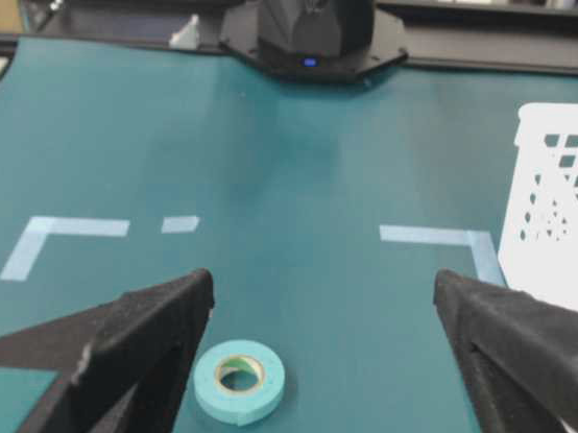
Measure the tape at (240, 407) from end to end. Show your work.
Actual span ≈ 5.2 cm
Edges: (194, 383), (284, 383)
Apparent span = 284 − 194 = 90 px
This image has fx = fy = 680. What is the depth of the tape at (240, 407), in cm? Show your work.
Distance from the camera = focal length × actual span ÷ apparent span = 680 × 5.2 ÷ 90 = 39.3 cm
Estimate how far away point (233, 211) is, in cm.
53.3
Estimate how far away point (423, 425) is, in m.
0.40
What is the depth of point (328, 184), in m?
0.57
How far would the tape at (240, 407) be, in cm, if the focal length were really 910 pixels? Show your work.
Distance from the camera = focal length × actual span ÷ apparent span = 910 × 5.2 ÷ 90 = 52.6 cm
